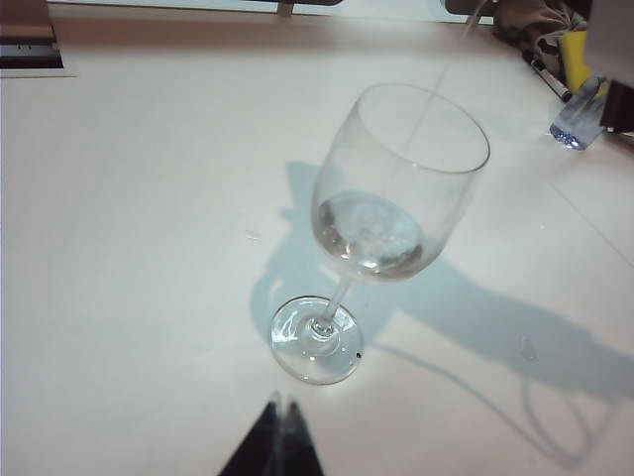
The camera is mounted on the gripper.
**Question:** Need the farther of the point at (283, 31) and the point at (191, 297) from the camera.
**Answer:** The farther one is the point at (283, 31).

**Question:** Order the point at (441, 218) and the point at (163, 275) by distance to the camera: which is closest?
**Answer:** I'd say the point at (441, 218).

**Question:** Depth to the point at (475, 160), please. Measure in cm.
**Answer:** It's 20.6 cm away.

**Question:** Compute the norm of the vector from the point at (191, 297) to the point at (88, 301). Measure in cm.
**Answer:** I'd say 6.9 cm.

